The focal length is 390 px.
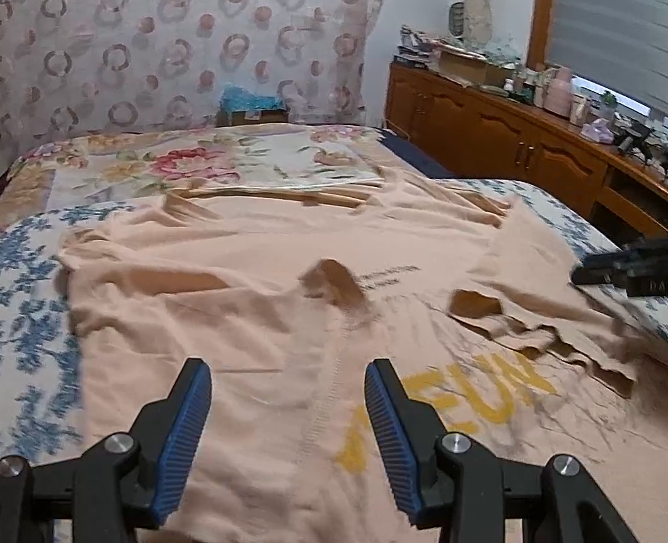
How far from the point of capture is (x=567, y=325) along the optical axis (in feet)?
0.858

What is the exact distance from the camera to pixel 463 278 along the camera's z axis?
288 mm

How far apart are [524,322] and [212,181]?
93.3 centimetres

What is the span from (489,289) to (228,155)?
42.11 inches

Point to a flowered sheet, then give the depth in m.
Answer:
(199, 165), 1.089 m

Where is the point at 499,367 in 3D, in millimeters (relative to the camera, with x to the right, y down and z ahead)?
(103, 58, 220)

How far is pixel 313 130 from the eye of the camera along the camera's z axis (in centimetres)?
144.7

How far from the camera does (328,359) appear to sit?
8.27 inches

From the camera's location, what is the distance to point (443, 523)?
6.5cm

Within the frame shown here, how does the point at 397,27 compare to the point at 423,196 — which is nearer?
the point at 423,196

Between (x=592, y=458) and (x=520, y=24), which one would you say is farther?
(x=520, y=24)

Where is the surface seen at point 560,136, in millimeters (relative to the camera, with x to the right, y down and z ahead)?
(902, -518, 1270)

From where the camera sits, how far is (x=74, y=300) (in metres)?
0.194

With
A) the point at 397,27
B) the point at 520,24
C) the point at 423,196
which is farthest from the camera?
the point at 397,27

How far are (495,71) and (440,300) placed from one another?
1802 millimetres

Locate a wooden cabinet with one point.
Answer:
(514, 140)

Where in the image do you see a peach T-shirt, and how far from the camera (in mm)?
(268,329), 224 mm

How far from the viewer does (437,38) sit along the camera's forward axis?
6.160 feet

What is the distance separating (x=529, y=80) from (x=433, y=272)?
1.896 meters

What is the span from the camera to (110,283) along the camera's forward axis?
0.686 feet
